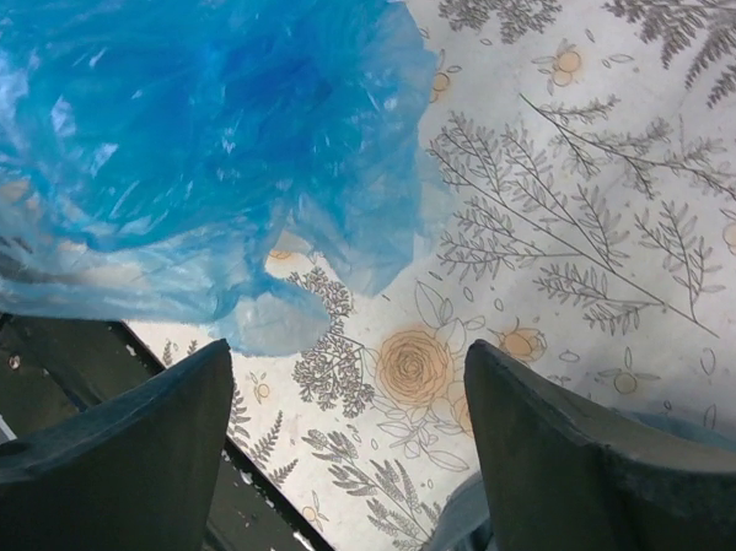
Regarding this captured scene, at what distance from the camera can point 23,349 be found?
370 mm

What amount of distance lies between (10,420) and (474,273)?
0.35m

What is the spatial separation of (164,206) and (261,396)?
21.0 centimetres

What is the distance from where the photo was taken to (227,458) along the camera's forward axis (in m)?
0.31

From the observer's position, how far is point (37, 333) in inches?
14.45

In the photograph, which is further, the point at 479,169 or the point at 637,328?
the point at 479,169

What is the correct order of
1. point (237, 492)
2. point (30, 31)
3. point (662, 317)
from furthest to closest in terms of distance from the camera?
1. point (237, 492)
2. point (662, 317)
3. point (30, 31)

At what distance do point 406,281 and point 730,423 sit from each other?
0.15m

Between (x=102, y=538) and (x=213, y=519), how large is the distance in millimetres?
274

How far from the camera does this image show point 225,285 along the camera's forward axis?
0.13 m

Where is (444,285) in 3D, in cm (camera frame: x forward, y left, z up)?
(26.9, -3.8, -0.5)

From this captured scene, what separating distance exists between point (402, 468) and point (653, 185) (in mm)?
180

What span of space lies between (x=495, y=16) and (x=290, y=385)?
0.721 feet

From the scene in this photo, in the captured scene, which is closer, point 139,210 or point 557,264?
point 139,210

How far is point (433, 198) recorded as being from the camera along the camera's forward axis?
0.27 meters

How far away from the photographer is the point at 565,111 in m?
0.25

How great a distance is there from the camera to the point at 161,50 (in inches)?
4.14

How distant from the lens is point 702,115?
0.23 metres

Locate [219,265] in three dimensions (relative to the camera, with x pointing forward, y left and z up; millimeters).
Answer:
(130, 37, 2)

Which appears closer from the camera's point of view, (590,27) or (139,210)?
(139,210)

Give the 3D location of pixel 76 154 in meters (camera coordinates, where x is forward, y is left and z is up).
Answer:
(0.103, 0.058, 0.024)

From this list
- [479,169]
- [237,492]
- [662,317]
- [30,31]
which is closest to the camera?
[30,31]

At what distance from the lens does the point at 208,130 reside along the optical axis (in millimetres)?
114
